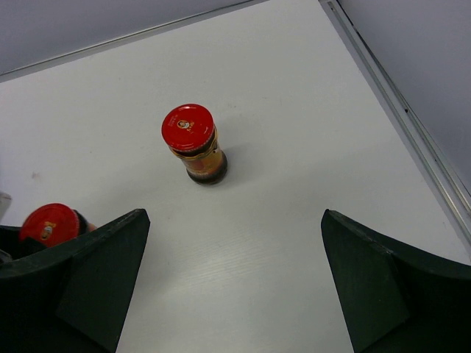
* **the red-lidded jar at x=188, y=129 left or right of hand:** Left.
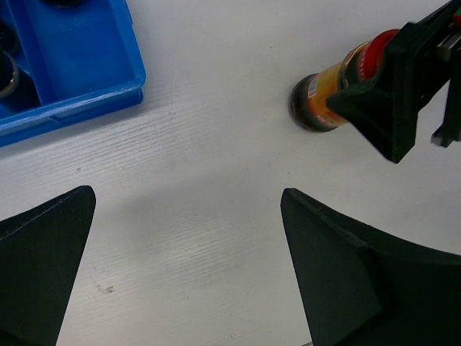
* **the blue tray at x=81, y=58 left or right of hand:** Left.
